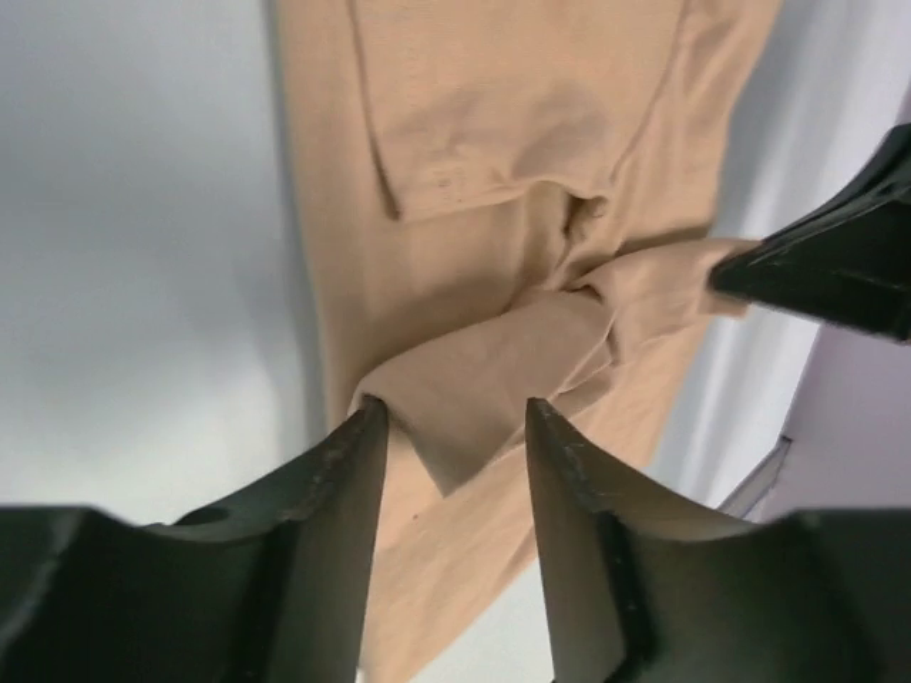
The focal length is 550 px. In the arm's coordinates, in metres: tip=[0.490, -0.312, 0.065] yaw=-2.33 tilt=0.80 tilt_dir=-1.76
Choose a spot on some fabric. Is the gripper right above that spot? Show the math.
Fabric: at (507, 162)
Going straight down, the gripper lands at: (395, 363)
Gap right in the picture ≈ 0.053 m
Gap up in the picture ≈ 0.050 m
Picture right, in the arm's axes = (cos(yaw), sin(yaw)) = (cos(-2.33), sin(-2.33)) = (-0.688, -0.725)
Picture up, in the arm's axes = (-sin(yaw), cos(yaw)) = (0.725, -0.688)
Move = gap right × picture right + gap up × picture up = 0.053 × (-0.688, -0.725) + 0.050 × (0.725, -0.688) = (0.000, -0.073) m
New position = tip + move = (0.490, -0.312) + (0.000, -0.073) = (0.490, -0.385) m
Distance to move = √(0.000² + (-0.073)²) = 0.073 m
Lined up (within 0.02 m)? 0.073 ≥ 0.02, so no
